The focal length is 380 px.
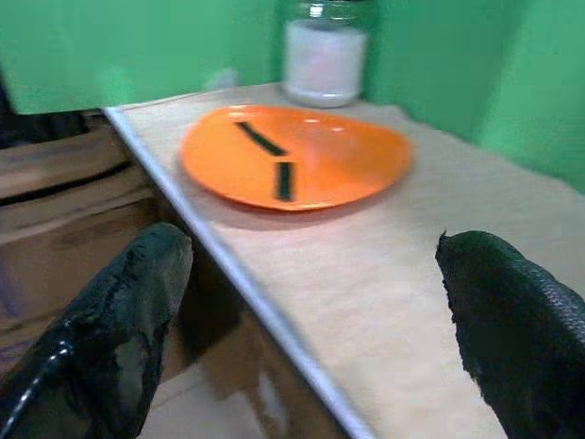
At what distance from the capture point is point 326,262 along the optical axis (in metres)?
0.264

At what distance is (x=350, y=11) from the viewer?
1.540ft

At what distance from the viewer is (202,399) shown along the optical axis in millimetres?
861

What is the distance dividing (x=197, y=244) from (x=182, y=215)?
0.030 meters

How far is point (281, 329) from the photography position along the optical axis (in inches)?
8.54

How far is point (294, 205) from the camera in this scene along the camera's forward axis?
29.4 centimetres

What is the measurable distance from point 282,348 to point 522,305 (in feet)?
0.516

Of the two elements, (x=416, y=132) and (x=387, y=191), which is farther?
(x=416, y=132)

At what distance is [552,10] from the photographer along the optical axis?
359mm

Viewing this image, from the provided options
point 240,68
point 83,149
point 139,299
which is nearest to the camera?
point 139,299

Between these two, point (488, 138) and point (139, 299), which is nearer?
point (139, 299)

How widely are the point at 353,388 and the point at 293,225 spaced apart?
0.447ft

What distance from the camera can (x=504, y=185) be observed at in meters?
0.366

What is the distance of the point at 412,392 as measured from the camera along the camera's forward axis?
0.190 meters

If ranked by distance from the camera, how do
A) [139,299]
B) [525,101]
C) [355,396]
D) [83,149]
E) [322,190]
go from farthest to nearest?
[83,149]
[525,101]
[322,190]
[355,396]
[139,299]

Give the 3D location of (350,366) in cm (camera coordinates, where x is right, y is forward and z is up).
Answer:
(3.0, 20.0, -7.7)

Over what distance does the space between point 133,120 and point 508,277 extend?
472 millimetres

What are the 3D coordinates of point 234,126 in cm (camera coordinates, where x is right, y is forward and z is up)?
(-6.6, 43.2, 10.6)

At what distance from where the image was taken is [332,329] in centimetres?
21.9

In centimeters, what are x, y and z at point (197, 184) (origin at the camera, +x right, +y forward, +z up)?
(-8.4, 33.8, 3.1)

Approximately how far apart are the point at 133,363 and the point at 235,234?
0.219 metres

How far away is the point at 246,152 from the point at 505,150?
0.938ft

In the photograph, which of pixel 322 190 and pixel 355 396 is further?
pixel 322 190
